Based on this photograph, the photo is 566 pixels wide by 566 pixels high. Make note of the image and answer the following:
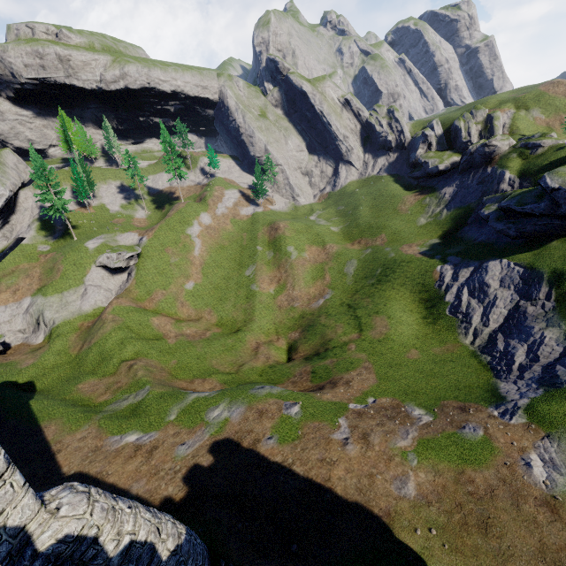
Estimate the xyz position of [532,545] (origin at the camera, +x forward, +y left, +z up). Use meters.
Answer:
(13.77, -12.16, -12.76)

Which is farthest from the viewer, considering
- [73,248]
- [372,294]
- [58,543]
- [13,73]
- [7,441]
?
[13,73]

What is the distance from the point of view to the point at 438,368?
98.8 ft

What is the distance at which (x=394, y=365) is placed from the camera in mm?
31547

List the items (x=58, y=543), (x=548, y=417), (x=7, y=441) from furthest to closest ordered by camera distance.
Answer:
(x=7, y=441) > (x=548, y=417) > (x=58, y=543)

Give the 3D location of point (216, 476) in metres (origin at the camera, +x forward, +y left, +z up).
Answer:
(19.78, 4.67, -13.51)

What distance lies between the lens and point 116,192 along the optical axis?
226 ft

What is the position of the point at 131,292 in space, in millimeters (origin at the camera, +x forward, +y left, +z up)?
(48562, 26026, -1593)

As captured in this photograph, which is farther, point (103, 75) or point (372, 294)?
point (103, 75)

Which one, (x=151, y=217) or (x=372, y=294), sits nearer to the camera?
(x=372, y=294)

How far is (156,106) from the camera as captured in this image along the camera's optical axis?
72.8 metres

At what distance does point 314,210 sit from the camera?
71.5 m

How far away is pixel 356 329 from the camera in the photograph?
128 feet

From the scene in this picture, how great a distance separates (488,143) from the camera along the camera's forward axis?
165 ft

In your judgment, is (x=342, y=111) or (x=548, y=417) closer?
(x=548, y=417)

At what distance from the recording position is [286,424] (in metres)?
23.1

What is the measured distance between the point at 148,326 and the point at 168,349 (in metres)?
6.13

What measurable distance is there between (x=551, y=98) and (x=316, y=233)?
180ft

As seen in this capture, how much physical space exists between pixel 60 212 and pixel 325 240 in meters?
49.9

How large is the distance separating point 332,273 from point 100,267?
41360mm

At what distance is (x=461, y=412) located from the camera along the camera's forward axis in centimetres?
2281

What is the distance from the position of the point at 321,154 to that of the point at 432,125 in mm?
27299

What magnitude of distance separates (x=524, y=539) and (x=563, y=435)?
8.41 metres
